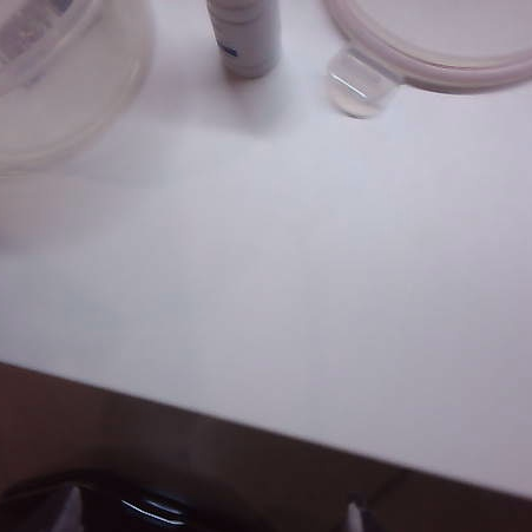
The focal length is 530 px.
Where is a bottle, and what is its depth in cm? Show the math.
Position in the image: (247, 24)
Endpoints: (216, 38), (280, 38)
Apparent span = 280 - 216 = 64 px
Physical span ≈ 3.0 cm
Distance = focal length × physical span / apparent span = 530 × 3.0 / 64 = 24.8 cm
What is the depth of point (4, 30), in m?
0.300
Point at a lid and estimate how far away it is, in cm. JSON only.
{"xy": [451, 46], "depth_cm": 26.7}
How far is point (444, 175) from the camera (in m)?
0.256
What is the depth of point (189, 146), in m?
0.274
